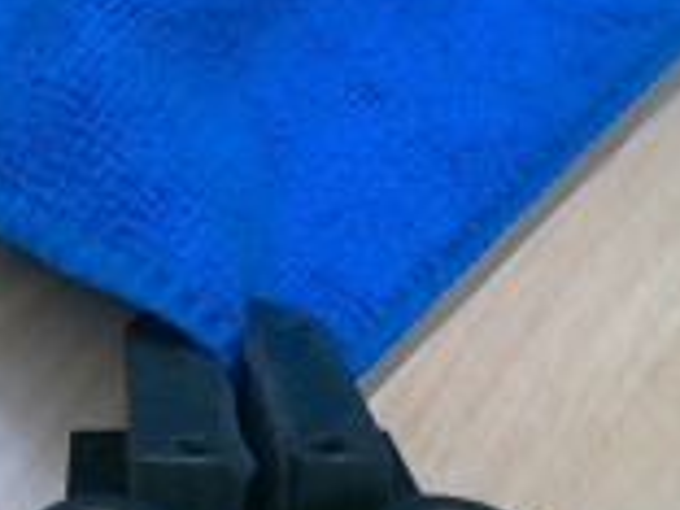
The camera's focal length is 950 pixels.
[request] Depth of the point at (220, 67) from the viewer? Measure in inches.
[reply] 5.0 inches
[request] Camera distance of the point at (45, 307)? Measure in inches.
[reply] 4.9 inches
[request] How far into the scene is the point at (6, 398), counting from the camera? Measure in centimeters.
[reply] 11.6 centimeters
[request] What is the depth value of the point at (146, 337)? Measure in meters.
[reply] 0.096 meters
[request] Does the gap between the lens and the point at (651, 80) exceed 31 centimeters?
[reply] No
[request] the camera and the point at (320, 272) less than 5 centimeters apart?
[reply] No
